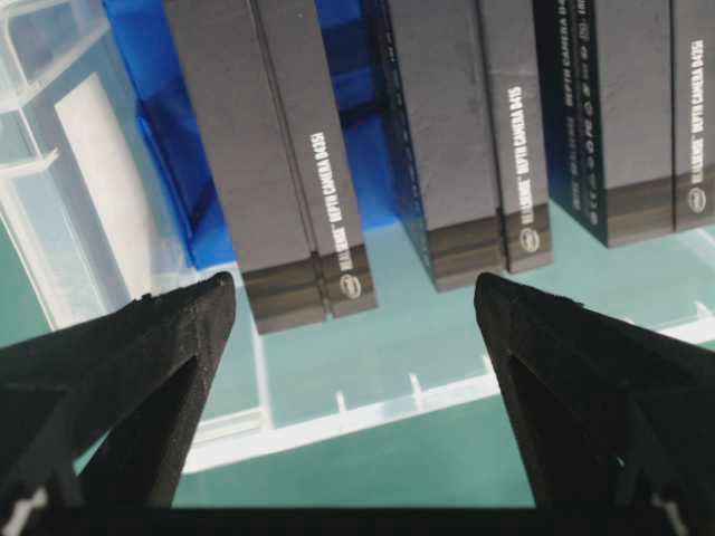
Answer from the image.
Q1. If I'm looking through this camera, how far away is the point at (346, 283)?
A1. 308 mm

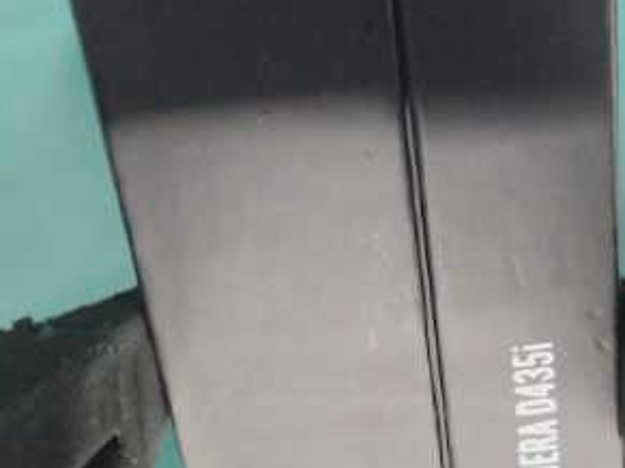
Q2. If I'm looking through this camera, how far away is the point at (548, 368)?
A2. 149 mm

